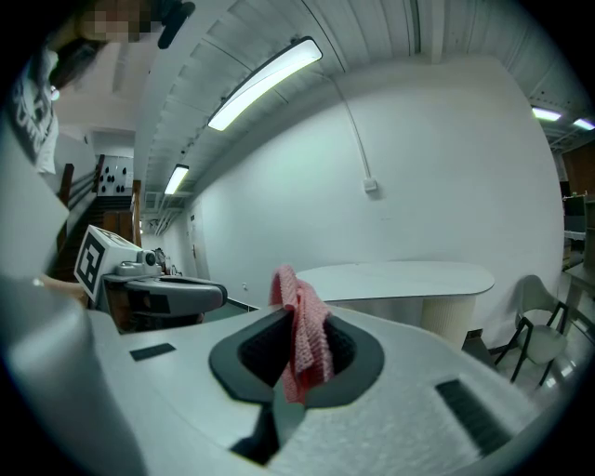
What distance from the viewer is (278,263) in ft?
5.092

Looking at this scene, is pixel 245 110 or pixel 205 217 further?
pixel 205 217

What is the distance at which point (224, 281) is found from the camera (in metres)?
2.333

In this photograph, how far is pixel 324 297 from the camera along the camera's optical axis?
2.055 ft

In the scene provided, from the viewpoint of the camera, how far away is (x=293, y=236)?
4.631ft

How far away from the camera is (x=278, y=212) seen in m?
1.489

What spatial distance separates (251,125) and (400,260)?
93.10 inches

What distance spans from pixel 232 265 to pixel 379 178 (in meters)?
2.234

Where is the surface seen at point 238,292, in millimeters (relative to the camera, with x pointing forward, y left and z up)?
(2102, 1002, -962)

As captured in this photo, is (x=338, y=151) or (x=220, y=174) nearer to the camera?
(x=338, y=151)

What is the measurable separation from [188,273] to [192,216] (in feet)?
7.209

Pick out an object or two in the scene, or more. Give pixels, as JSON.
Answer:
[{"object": "pink cloth", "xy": [303, 335]}]

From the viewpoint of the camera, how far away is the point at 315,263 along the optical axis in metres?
1.299

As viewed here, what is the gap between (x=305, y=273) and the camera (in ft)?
3.471

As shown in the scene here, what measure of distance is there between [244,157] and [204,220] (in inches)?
65.52

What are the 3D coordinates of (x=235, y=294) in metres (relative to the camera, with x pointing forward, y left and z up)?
(2.159, 1.085, -1.027)

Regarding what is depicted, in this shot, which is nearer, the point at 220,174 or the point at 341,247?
the point at 341,247

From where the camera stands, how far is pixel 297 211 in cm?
135.6
